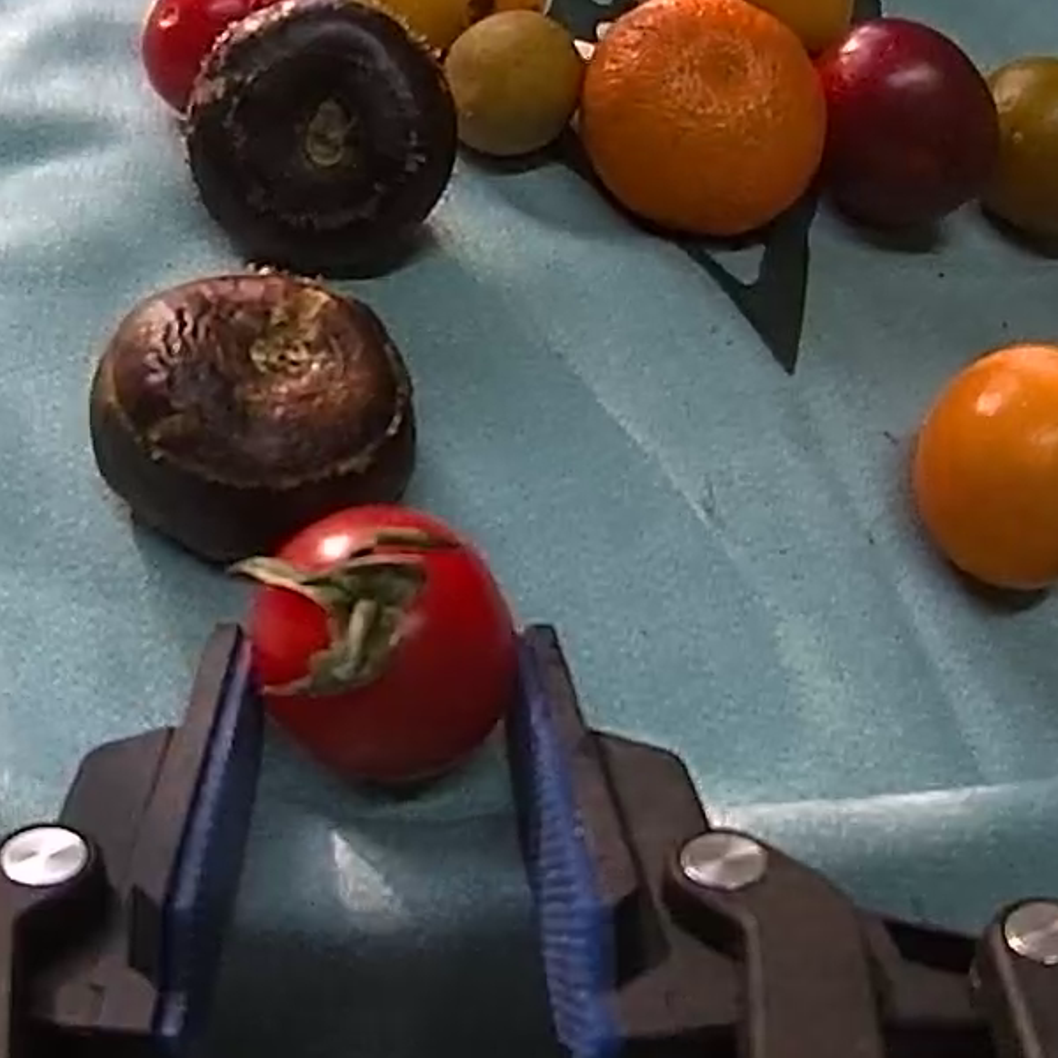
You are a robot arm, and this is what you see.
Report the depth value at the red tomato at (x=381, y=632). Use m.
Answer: 0.105
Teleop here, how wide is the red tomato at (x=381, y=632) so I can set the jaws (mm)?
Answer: 27
